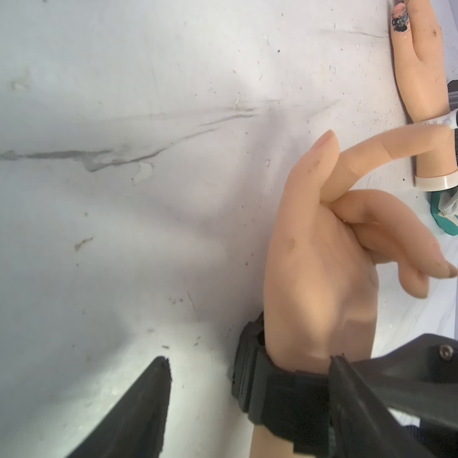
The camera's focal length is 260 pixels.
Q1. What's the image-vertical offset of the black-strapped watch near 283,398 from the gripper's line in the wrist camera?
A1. down 0.013 m

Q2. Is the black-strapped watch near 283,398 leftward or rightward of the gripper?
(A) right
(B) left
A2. A

